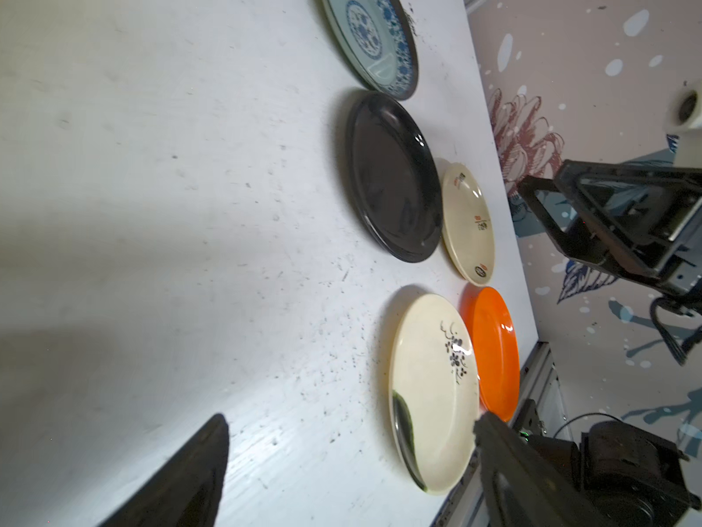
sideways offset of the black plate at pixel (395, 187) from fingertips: 4.3 cm to the right
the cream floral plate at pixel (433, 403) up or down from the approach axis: down
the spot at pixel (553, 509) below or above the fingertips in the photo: below
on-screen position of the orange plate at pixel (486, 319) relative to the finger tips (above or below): above
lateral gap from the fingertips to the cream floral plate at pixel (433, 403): 7.7 cm to the right
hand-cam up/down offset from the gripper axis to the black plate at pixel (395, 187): 1.5 cm up
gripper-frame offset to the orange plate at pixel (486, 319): 17.7 cm to the right; 15.5 cm down; 25.0 cm forward
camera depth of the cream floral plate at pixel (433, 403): 27.6 cm
